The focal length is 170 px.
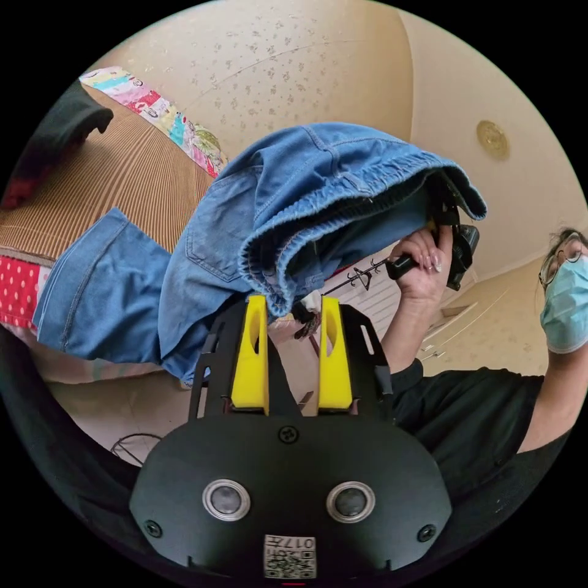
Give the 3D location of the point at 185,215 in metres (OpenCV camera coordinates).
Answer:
(-0.324, -0.246, 0.410)

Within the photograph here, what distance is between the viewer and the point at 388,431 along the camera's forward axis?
0.045 meters

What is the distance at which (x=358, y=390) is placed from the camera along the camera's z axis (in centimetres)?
6.5

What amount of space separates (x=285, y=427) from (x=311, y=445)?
0.011m

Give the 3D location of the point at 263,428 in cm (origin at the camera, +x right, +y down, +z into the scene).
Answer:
(-1.1, 4.3, 4.7)

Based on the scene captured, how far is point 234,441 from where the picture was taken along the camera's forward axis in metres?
0.043

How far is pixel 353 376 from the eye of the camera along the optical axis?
0.232 ft

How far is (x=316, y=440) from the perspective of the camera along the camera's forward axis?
4.4 centimetres

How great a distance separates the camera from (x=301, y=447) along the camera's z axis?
0.043 metres

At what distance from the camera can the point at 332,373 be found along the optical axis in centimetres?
7.2

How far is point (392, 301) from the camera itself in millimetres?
2482

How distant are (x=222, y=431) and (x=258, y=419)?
14mm

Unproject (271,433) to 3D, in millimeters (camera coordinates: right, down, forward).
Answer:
(-8, 44, 46)

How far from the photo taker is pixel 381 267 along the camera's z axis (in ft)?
8.192
